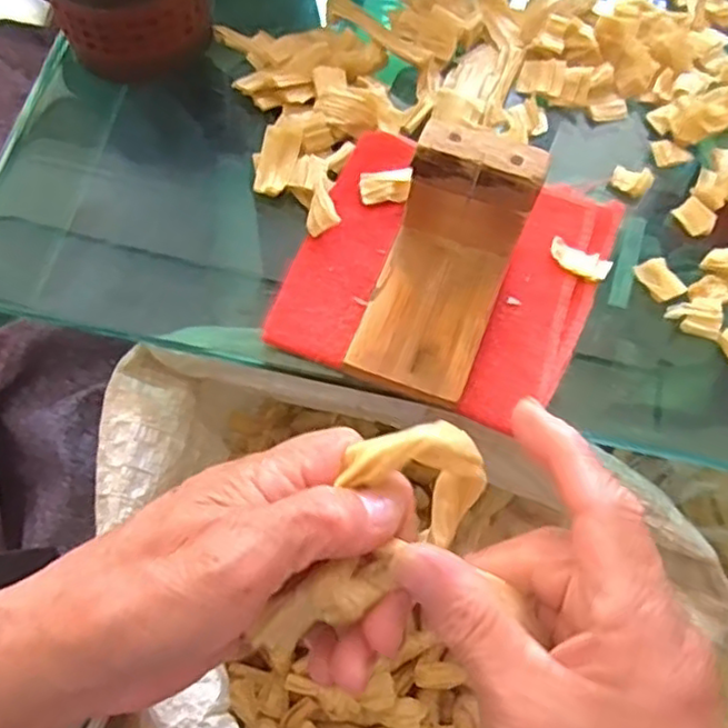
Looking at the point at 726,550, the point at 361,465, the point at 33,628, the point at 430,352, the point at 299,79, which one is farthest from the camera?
the point at 726,550

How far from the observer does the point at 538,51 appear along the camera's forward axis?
0.471 metres

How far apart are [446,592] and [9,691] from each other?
0.141 m

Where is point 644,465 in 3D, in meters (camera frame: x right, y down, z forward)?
(0.231, 0.084, 0.621)

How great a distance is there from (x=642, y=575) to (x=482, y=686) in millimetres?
58

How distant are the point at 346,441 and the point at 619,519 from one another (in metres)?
0.094

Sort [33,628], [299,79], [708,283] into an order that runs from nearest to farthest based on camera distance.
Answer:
1. [33,628]
2. [708,283]
3. [299,79]

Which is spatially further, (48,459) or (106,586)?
(48,459)

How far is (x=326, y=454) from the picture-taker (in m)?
0.260

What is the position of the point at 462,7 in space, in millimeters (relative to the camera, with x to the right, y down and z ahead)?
(63, -229, 480)

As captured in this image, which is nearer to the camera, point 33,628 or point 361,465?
point 33,628

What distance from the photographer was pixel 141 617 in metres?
0.213

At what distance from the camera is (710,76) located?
1.562 feet

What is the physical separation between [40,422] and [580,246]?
0.473 meters

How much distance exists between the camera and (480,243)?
0.375 metres

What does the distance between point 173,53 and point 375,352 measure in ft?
0.781

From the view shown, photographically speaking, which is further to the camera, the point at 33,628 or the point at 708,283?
the point at 708,283

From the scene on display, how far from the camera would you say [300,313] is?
0.386 m

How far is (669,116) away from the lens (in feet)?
1.486

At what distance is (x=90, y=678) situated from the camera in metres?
0.222

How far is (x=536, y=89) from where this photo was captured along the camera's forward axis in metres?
0.459

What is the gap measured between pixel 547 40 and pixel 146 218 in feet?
1.469

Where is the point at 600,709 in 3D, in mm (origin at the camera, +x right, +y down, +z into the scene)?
(66, 98, 209)
